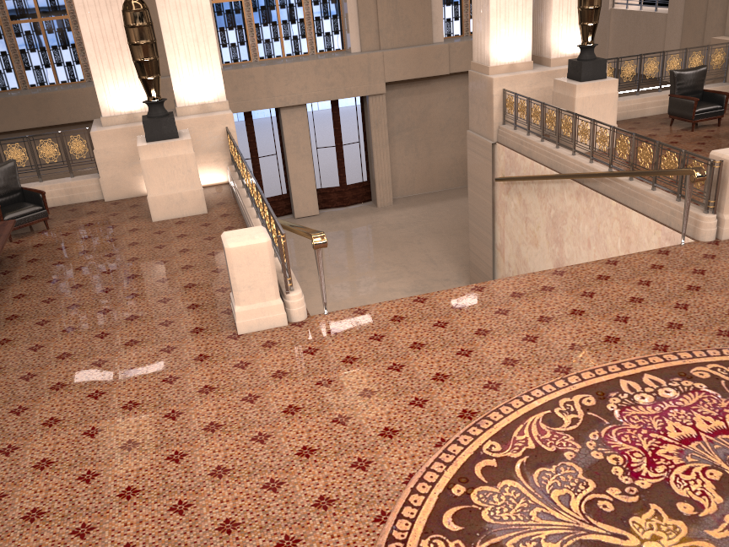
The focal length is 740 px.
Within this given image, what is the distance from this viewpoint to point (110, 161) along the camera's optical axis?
1056 cm

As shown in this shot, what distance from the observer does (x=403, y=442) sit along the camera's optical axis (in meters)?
4.80

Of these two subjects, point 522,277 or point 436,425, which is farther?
point 522,277

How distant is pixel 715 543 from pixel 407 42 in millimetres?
15925

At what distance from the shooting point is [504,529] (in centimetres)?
398

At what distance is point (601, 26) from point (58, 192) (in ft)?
41.5

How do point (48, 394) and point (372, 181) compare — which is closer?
point (48, 394)

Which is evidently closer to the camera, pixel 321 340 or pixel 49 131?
pixel 321 340

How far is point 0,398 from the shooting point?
19.1ft

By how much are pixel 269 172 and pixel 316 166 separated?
46.8 inches

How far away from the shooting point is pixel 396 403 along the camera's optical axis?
524 cm

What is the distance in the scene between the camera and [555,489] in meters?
4.25

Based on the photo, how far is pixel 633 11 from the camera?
16298 mm

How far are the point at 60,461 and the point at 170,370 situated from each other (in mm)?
1234

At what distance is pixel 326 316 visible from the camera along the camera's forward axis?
666 centimetres

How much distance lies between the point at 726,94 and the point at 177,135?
8067mm

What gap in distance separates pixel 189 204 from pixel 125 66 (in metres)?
2.29

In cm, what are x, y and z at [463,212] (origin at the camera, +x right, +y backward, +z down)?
(241, -1822, -147)

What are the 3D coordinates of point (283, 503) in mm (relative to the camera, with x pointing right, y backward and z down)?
(-488, -4340, 1372)

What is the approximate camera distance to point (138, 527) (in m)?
4.26

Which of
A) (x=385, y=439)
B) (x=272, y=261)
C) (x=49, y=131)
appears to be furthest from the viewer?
(x=49, y=131)

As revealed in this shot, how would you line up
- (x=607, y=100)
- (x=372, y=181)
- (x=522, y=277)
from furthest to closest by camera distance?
(x=372, y=181), (x=607, y=100), (x=522, y=277)

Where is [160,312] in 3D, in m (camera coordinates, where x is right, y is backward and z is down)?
(-1.92, -7.04, 0.37)
